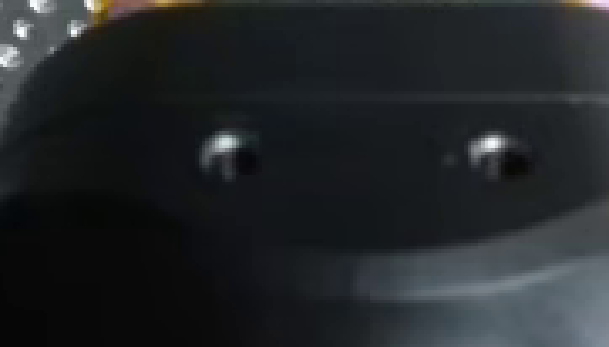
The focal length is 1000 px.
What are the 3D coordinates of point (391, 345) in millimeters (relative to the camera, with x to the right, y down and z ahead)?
(6, 11, 66)

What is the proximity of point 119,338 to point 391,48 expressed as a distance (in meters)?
0.03

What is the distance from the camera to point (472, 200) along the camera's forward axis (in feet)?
0.23

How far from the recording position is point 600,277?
0.07 metres

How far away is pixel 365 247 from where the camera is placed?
0.225 feet

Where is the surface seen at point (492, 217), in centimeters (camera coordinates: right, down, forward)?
(1.3, 0.3, 7.0)

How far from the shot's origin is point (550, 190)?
7.2 centimetres

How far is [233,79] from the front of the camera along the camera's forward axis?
82 mm

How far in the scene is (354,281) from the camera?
2.66 inches

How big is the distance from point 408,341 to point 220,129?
0.074 ft

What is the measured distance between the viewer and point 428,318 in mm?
67

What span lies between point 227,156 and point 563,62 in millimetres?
29

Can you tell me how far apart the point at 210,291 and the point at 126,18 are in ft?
0.11

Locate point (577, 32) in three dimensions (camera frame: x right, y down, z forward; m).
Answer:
(0.023, -0.012, 0.086)

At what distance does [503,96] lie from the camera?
0.08m

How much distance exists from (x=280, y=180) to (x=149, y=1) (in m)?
0.05

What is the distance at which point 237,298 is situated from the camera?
6.9 cm

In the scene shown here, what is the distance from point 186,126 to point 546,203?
28mm
